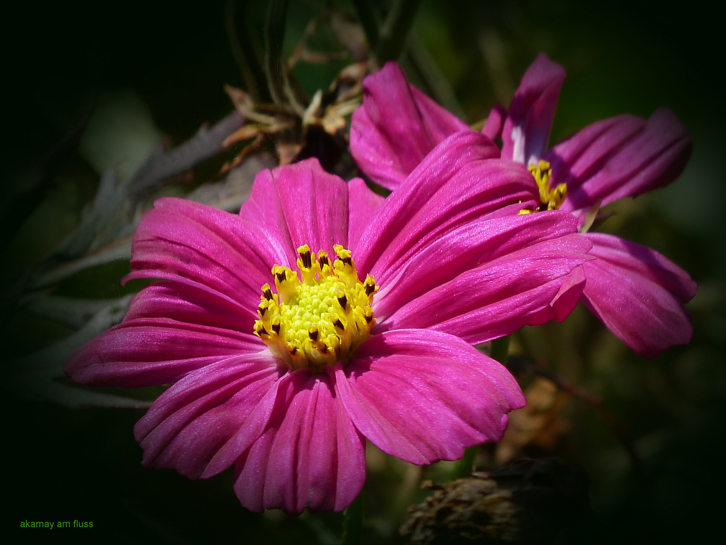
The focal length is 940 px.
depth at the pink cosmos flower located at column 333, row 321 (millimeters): 128
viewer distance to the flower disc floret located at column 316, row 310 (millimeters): 131
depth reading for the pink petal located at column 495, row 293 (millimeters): 120
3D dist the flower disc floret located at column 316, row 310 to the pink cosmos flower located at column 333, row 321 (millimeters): 4
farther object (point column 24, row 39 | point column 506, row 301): point column 24, row 39
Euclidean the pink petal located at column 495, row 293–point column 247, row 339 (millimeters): 35
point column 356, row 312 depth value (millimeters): 129
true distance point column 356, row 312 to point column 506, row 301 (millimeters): 22
